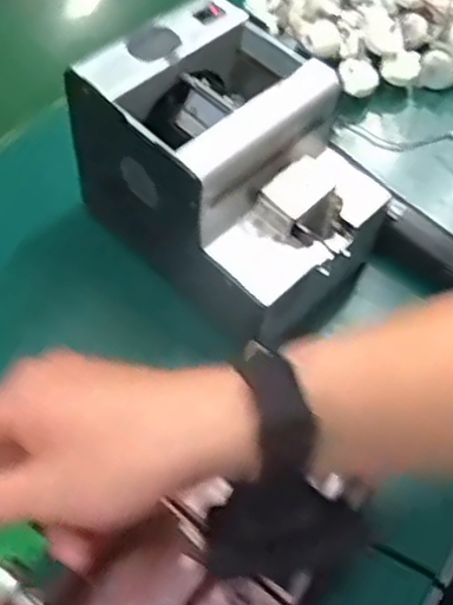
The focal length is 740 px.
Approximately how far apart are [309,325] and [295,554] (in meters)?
0.20

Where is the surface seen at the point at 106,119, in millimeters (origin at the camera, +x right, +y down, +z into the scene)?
(-74, -112, 443)

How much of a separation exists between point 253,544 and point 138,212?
0.732ft

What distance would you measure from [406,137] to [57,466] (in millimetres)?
427

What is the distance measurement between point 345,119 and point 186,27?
209 millimetres

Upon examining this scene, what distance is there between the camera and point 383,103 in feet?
2.08

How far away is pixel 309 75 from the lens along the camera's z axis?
44.4 centimetres

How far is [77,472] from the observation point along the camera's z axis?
1.037 ft

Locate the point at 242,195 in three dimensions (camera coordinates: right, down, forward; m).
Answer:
(0.010, -0.069, 0.470)

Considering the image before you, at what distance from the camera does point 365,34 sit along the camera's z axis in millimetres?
628

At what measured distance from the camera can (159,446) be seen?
1.032 feet

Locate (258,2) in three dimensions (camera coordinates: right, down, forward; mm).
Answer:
(31, -282, 664)

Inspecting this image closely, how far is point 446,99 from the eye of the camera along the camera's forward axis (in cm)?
64.2

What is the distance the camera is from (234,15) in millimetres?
473

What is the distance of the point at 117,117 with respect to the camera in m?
0.43

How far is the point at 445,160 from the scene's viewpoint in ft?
2.01
